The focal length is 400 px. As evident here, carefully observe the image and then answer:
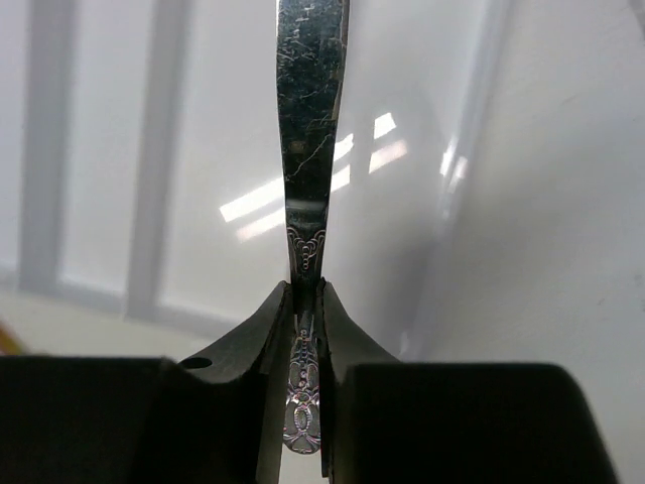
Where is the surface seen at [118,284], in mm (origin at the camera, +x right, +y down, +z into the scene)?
(-150, 27, 287)

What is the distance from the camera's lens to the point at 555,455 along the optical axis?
0.030m

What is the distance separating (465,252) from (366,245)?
0.062 m

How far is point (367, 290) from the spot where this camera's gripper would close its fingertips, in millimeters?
114

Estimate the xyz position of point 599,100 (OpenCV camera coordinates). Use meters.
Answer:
(0.159, -0.085, 0.225)

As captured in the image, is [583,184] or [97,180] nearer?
[583,184]

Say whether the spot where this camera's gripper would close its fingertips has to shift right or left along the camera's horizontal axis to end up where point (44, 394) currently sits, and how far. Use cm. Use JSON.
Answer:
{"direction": "left", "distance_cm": 1.7}

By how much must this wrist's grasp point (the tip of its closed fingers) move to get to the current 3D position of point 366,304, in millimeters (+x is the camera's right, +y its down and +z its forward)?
(35, 20, 110)

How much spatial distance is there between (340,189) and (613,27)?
0.177 metres

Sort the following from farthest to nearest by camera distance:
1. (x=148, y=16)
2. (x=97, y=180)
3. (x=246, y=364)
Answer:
1. (x=97, y=180)
2. (x=148, y=16)
3. (x=246, y=364)

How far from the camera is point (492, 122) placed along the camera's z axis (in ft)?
0.768

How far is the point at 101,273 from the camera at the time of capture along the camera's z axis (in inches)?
11.34

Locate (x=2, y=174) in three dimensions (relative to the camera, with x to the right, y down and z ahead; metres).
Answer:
(-0.236, -0.054, 0.287)

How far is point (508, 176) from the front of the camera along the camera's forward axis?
23.7 centimetres

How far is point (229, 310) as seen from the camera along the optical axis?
27.5 centimetres

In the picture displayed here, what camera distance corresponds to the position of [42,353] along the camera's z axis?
30.8 centimetres

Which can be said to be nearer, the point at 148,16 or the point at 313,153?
the point at 313,153

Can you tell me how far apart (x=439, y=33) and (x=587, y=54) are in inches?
3.30

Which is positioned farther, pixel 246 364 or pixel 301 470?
pixel 301 470

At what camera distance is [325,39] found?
102mm

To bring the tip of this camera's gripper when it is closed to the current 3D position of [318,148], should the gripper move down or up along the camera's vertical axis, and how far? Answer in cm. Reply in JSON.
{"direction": "up", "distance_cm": 4.5}

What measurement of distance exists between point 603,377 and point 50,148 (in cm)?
40.1

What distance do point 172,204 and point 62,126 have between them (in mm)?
97

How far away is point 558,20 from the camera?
0.222 meters

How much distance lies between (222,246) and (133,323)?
9.5 centimetres

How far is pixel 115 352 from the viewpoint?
0.299 metres

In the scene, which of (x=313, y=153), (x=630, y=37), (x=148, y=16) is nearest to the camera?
(x=313, y=153)
